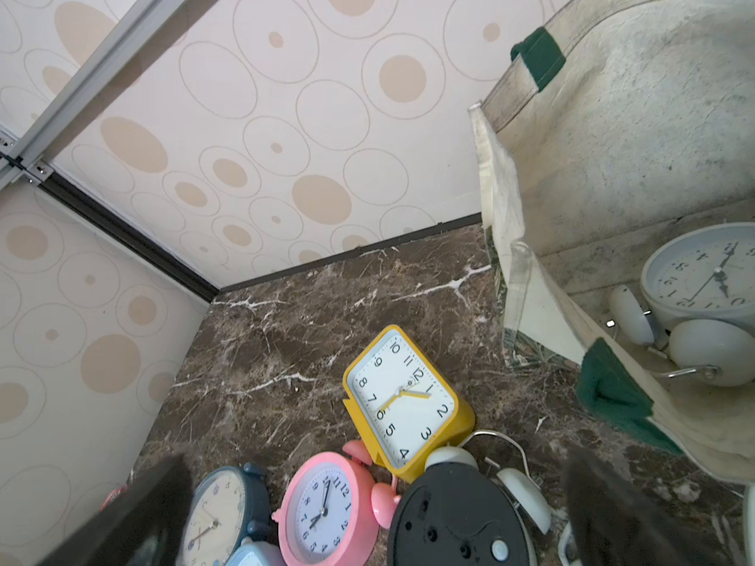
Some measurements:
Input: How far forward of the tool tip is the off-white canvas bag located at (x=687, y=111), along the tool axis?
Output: Around 0.303 m to go.
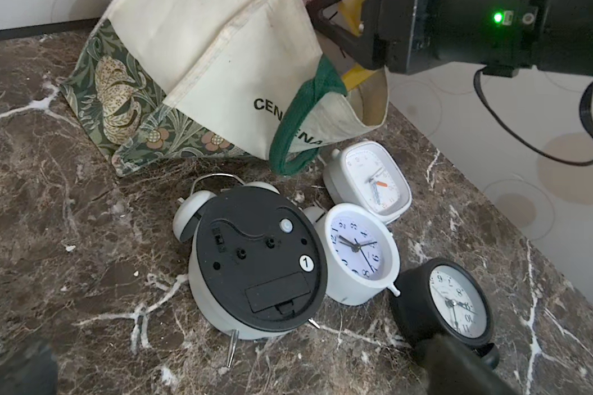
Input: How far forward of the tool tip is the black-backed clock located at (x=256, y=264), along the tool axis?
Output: Around 0.169 m to go.
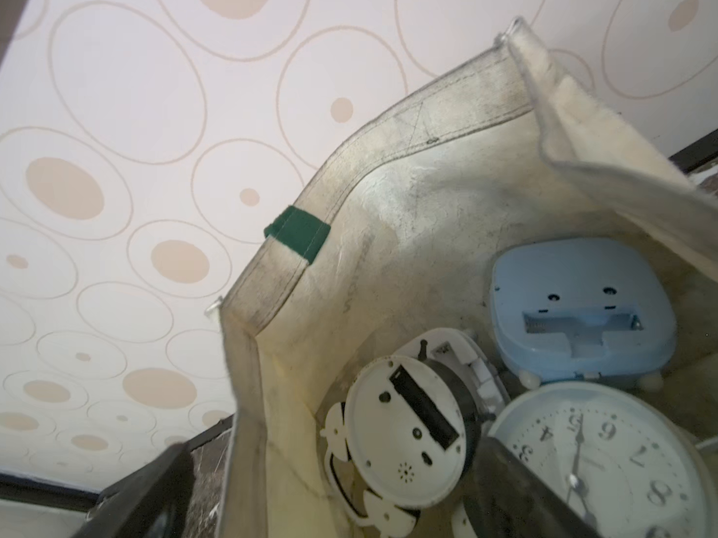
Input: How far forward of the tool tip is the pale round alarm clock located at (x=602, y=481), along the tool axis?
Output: Around 0.038 m to go.
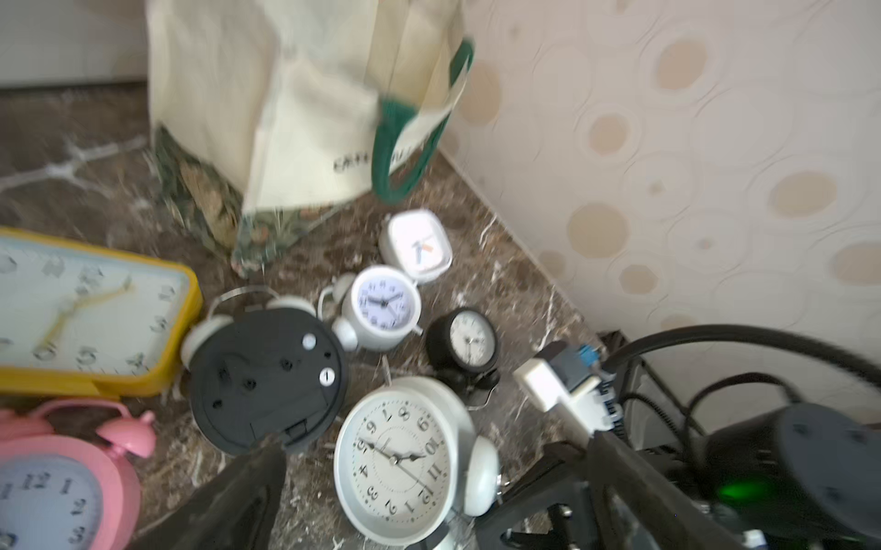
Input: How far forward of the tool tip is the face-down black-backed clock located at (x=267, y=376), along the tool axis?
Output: Around 0.132 m to go.
